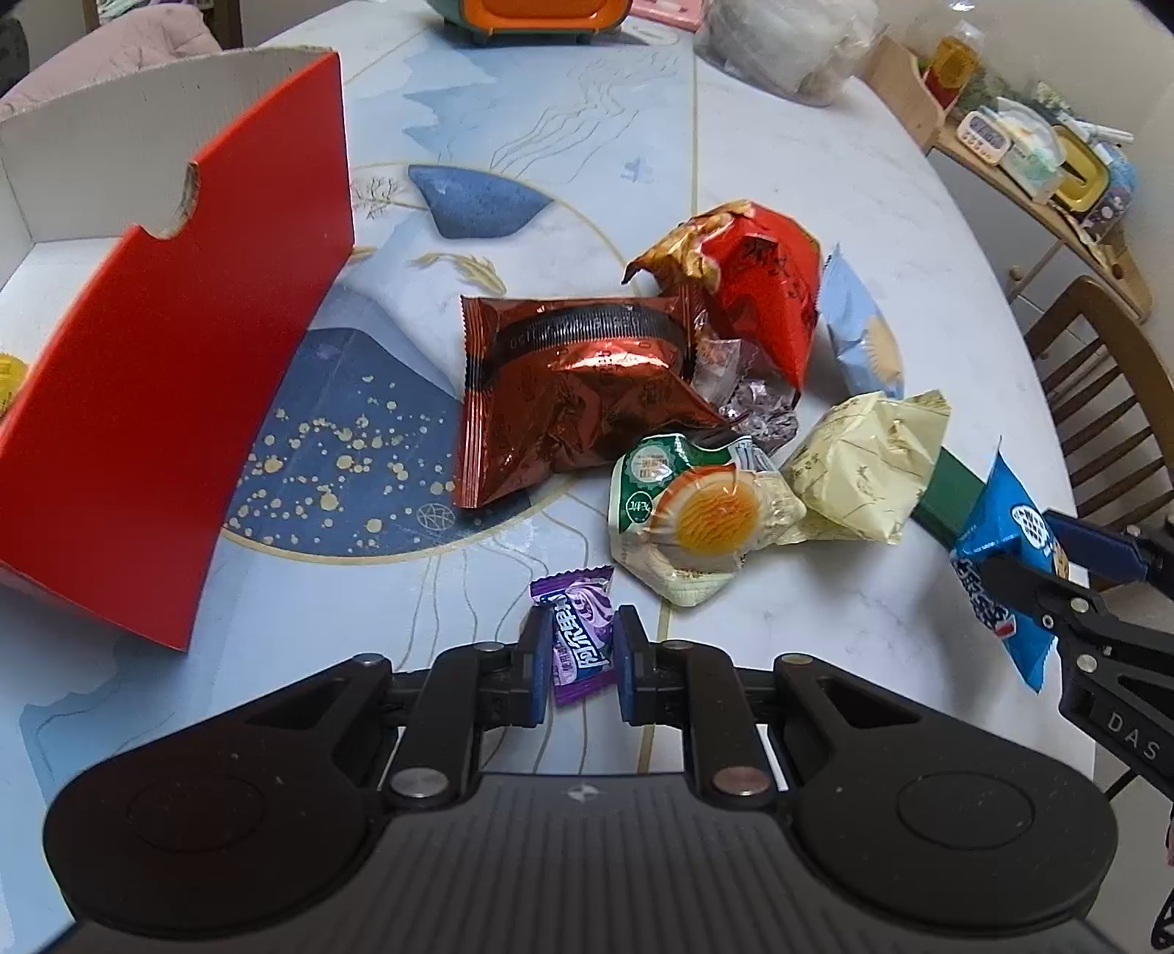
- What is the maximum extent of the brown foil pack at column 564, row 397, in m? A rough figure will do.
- 0.08 m
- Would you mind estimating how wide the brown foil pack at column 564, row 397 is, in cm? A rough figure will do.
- 6 cm
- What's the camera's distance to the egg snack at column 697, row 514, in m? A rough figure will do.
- 0.17 m
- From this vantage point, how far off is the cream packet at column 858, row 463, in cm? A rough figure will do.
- 18 cm
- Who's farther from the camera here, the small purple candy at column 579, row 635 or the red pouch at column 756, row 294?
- the red pouch
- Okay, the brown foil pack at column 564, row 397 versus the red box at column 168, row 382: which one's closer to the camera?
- the red box
